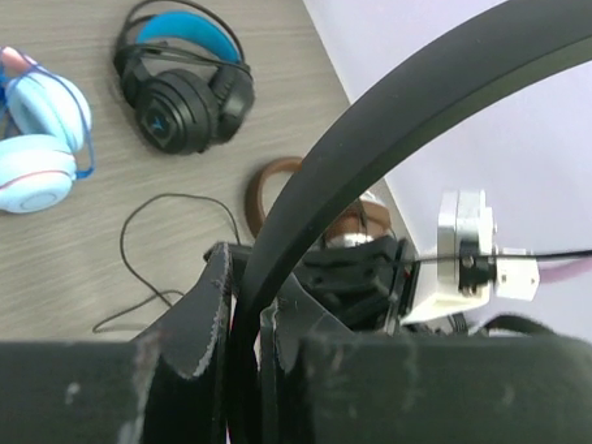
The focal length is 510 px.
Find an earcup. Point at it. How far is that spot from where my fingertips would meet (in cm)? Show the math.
Where the fingertips would meet: pixel (250, 256), depth ~ 14.9 cm
Earcup: pixel (27, 168), depth ~ 45.5 cm
Ahead = object depth - fingertip depth = 45.5 - 14.9 = 30.6 cm
Right of the fingertips ~ -20.6 cm
Down from the fingertips ~ -4.1 cm
Distance = sqrt(ahead**2 + right**2 + down**2) = sqrt(30.6**2 + (-20.6)**2 + (-4.1)**2) = 37.1 cm
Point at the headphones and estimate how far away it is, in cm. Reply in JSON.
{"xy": [186, 113], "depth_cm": 55.8}
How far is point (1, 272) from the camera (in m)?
0.481
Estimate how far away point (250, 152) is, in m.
0.713
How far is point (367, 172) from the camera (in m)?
0.085
